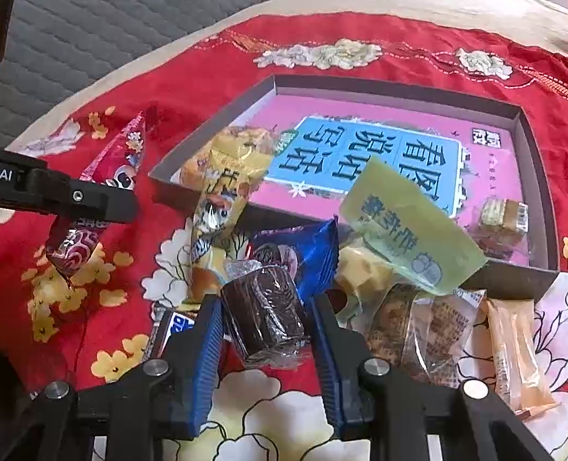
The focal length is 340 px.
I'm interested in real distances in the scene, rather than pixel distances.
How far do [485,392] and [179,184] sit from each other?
0.754 feet

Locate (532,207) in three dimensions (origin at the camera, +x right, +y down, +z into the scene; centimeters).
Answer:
(19.0, -1.6, 20.3)

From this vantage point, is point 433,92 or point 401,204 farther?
point 433,92

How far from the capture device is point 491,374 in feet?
0.47

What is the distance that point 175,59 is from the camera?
557 mm

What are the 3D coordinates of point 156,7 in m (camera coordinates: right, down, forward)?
(-0.329, -0.584, 0.684)

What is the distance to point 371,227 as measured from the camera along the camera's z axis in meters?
0.18

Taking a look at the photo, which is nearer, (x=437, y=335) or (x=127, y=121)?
(x=437, y=335)

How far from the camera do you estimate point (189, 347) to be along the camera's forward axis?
86 mm

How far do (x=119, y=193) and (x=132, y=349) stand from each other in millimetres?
96

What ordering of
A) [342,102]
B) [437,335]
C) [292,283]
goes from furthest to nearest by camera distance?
[342,102] → [437,335] → [292,283]

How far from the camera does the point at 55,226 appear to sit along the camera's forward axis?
14.2 centimetres

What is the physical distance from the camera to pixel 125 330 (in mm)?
190

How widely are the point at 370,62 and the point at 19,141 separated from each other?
2.019 ft

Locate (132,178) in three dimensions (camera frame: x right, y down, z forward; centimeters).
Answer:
(-8.7, -2.9, 17.6)

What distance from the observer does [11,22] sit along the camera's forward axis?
39.9 centimetres

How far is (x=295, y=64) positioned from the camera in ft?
1.54

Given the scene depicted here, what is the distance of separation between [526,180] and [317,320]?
24.2 cm

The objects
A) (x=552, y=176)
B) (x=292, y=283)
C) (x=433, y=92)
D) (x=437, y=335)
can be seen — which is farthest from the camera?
(x=433, y=92)

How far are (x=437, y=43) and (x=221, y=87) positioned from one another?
377 millimetres

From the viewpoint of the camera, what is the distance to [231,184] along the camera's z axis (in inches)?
7.78

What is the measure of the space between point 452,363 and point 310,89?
338 millimetres

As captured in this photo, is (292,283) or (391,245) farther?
(391,245)
